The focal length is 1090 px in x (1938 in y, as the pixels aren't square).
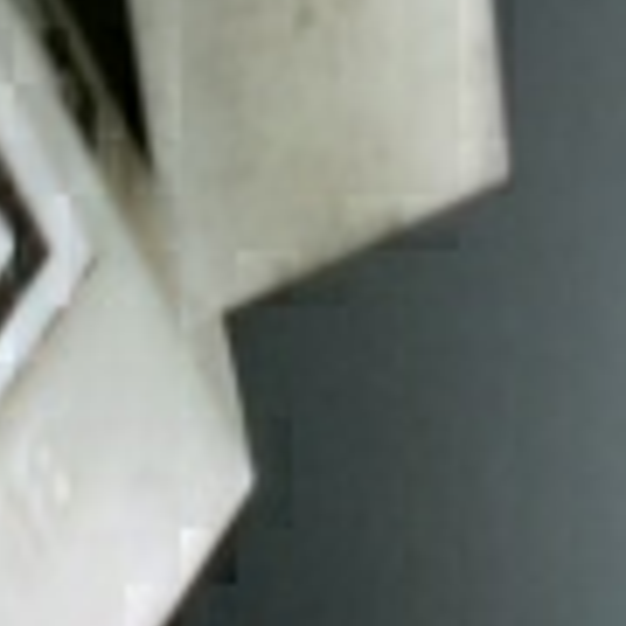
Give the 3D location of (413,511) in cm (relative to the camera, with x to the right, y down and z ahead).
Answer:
(1.2, 1.3, 13.7)

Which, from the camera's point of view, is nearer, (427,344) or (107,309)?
(107,309)

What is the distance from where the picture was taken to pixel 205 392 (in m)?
0.095

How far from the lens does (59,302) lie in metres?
0.092

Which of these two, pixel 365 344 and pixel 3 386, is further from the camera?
pixel 365 344

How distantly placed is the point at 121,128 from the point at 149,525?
2.9 cm

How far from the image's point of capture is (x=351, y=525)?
0.136 m

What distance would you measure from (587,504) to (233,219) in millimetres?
64

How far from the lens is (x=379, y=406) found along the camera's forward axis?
134 millimetres

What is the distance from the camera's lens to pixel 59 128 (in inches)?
3.54

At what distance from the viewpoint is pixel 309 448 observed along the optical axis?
13.3 cm

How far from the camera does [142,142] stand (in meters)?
0.123

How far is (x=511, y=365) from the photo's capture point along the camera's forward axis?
136mm

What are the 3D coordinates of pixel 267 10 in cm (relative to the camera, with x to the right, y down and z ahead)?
(-0.4, -1.4, 9.1)

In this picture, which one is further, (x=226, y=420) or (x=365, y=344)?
(x=365, y=344)

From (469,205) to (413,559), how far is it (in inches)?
1.01

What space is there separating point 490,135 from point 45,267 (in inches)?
1.51

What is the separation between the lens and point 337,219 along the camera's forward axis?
95 millimetres

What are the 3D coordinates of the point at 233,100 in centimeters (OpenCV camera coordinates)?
(-0.7, -1.0, 9.2)

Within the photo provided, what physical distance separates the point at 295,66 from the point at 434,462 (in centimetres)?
5.2

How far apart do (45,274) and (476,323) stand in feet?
0.197
